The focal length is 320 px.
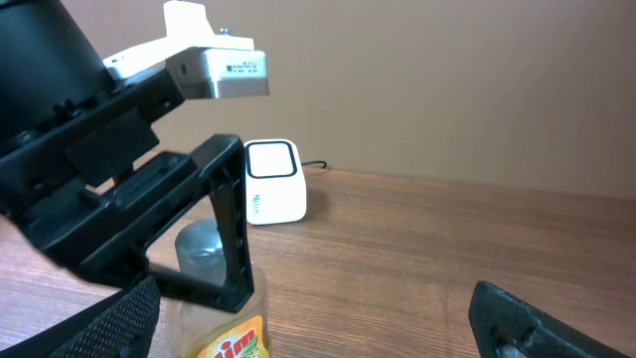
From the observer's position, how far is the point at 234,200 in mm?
125

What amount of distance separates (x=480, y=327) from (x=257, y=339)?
5.63 inches

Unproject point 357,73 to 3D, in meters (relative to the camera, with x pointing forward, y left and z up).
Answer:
(0.570, -0.075, 0.186)

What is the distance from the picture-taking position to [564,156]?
0.559 metres

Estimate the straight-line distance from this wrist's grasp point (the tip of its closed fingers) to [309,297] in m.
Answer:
0.267

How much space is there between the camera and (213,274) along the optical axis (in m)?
0.160

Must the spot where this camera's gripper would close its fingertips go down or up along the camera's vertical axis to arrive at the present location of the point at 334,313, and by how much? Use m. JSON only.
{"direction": "down", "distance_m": 0.102}

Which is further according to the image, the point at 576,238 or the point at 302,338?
the point at 576,238

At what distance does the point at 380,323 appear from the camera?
1.035ft

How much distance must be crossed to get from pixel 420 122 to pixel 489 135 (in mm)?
122

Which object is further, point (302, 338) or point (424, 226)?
point (424, 226)

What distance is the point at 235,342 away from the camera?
0.180 metres

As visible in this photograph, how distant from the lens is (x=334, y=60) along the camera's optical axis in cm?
56.8

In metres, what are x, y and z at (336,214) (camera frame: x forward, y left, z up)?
(0.500, -0.034, -0.056)

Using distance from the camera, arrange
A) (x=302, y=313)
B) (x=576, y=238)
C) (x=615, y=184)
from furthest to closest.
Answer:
(x=615, y=184) > (x=576, y=238) > (x=302, y=313)

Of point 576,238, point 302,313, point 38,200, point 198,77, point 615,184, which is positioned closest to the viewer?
point 38,200

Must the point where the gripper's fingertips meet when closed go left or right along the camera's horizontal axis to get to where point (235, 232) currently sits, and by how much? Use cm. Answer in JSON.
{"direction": "left", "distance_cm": 3.3}

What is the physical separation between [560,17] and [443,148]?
0.255 metres

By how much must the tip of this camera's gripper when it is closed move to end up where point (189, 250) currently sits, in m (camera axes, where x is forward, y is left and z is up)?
(0.064, 0.062, -0.001)

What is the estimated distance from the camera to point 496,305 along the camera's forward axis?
0.269 feet

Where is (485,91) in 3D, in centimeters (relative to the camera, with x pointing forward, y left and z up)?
(54.0, -28.8, 14.5)

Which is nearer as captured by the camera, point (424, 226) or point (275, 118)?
point (424, 226)

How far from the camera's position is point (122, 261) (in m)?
0.094

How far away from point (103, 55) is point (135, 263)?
2.382 feet

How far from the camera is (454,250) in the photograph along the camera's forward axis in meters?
0.424

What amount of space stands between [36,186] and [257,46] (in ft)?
1.814
